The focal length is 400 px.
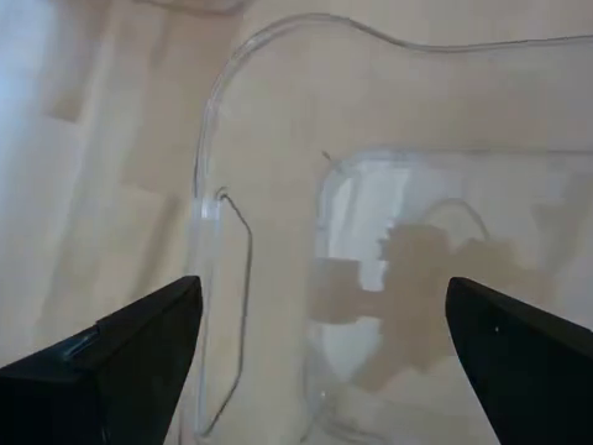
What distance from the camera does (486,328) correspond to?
8.7 centimetres

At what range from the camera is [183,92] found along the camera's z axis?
23.8cm

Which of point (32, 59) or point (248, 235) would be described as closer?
point (248, 235)

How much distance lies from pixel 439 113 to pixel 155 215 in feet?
0.548

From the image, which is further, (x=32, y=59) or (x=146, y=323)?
(x=32, y=59)

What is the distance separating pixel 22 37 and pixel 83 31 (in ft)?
0.174

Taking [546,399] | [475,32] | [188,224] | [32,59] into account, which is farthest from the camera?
[32,59]

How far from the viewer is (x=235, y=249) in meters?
0.223

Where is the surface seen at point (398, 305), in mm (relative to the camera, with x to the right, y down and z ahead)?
(50, 41, 201)

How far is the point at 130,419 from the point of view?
0.220 ft

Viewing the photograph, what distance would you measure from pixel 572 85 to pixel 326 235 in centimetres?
13.2

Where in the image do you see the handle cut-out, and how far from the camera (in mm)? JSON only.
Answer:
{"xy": [230, 291], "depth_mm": 223}

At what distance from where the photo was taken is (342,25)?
0.217m

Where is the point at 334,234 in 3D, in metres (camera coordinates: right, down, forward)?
(0.019, 0.006, 0.211)

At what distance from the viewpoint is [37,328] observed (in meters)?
0.253

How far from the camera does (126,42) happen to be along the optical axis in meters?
0.250

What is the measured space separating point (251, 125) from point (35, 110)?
16.1cm

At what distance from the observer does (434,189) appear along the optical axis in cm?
20.0
